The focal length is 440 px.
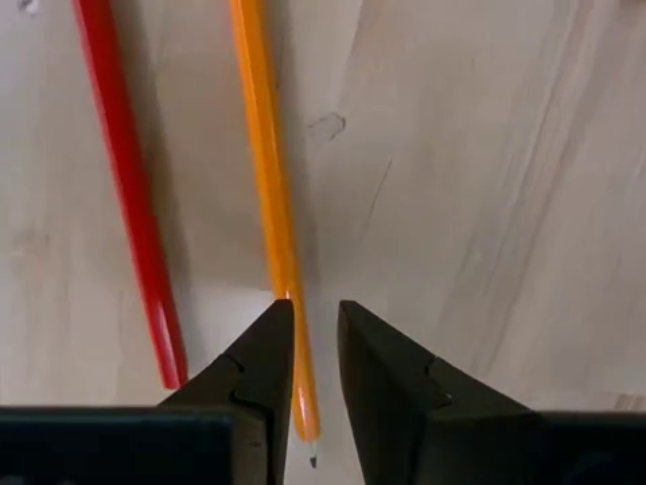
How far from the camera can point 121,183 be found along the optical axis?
0.323 ft

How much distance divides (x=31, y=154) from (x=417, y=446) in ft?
0.33

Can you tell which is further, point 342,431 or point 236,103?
point 342,431

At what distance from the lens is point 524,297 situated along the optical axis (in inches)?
5.45

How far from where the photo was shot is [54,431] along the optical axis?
3.3 cm

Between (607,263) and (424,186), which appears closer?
(424,186)

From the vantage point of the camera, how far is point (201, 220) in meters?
0.11

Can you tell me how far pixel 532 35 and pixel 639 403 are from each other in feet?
0.44

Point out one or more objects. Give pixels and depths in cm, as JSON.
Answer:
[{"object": "orange pencil", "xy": [269, 214], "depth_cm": 10.9}, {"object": "red pencil", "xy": [129, 189], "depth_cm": 9.9}]

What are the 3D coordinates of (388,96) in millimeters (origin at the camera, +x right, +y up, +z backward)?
(16, 36, -110)

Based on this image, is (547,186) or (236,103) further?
(547,186)

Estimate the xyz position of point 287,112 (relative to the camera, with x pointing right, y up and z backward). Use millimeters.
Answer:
(-9, 31, -105)

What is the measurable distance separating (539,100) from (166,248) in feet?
0.34

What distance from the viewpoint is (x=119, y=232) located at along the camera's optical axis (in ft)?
0.34

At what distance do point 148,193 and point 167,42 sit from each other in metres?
0.04

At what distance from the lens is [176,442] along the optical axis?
3.4 cm

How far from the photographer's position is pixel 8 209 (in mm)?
97

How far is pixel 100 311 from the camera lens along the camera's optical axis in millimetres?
109
